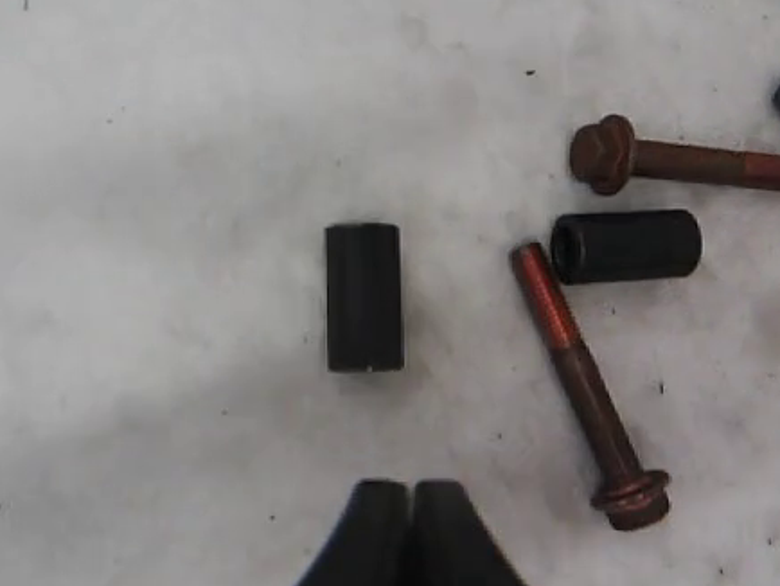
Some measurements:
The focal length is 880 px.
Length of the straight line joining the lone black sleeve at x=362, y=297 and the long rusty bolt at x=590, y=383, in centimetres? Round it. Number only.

6

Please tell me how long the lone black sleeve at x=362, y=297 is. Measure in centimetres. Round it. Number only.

3

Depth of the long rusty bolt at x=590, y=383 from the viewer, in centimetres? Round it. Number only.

22

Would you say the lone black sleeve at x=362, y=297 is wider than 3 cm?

no

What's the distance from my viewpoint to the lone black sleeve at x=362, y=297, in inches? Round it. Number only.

8

